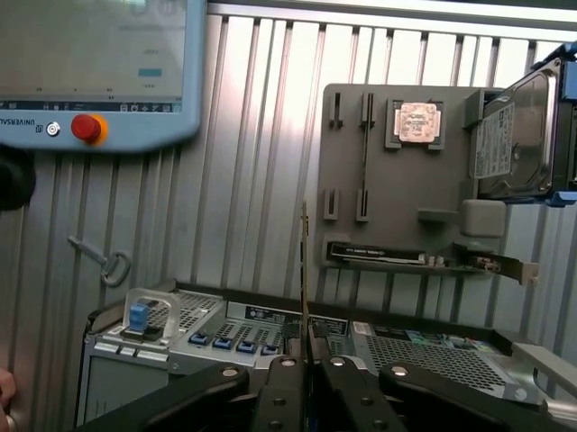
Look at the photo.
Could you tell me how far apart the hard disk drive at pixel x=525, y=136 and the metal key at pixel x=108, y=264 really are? ~47.0 centimeters
